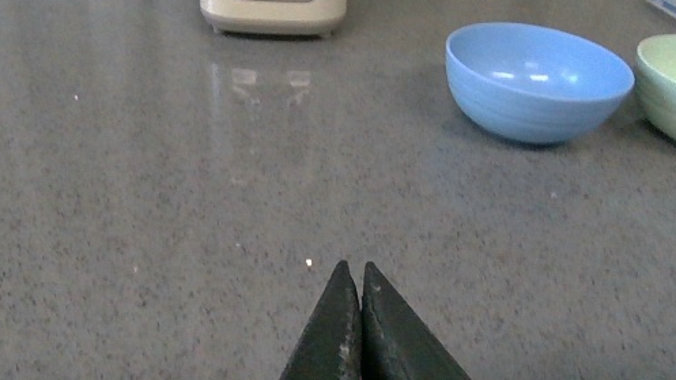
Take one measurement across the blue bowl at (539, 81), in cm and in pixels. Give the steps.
Real size ≈ 12.0 cm
Opposite edges: (447, 70), (626, 100)
Apparent size = √((626 - 447)² + (100 - 70)²) = 181 px
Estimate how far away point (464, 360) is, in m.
0.248
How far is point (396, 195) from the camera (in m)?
0.348
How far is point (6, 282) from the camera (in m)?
0.274
